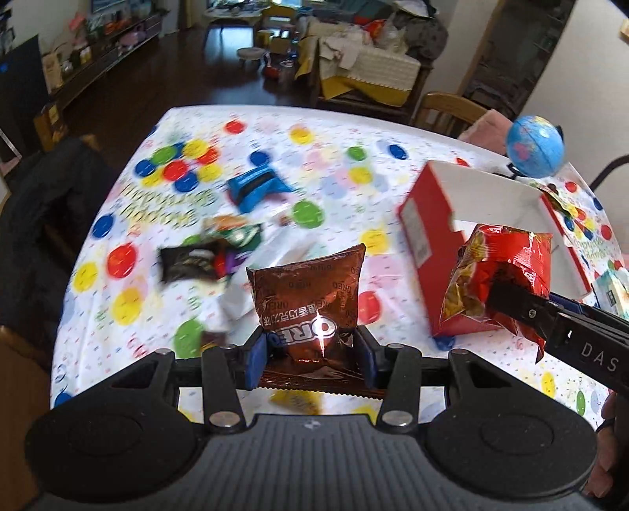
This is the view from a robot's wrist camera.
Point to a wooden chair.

<448, 112>

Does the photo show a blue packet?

Yes.

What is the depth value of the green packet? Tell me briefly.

Around 12.4 inches.

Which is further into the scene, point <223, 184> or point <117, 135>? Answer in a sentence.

Point <117, 135> is farther.

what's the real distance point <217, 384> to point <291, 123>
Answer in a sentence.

It's about 21.8 inches.

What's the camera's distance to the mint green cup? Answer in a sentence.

I don't see the mint green cup anywhere in the frame.

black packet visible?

Yes.

